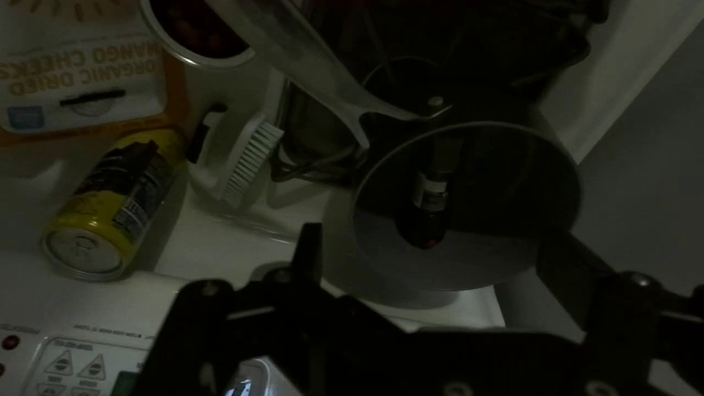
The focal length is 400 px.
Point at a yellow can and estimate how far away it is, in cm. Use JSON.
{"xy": [118, 204], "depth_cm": 28.5}
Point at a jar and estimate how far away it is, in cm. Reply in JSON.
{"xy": [429, 216], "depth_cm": 36.6}
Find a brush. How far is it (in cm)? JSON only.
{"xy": [250, 160], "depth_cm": 35.5}
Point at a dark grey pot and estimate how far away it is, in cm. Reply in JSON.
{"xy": [495, 266], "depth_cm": 37.1}
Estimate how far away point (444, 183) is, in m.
0.34
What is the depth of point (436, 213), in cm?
36.2
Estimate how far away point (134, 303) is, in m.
0.30
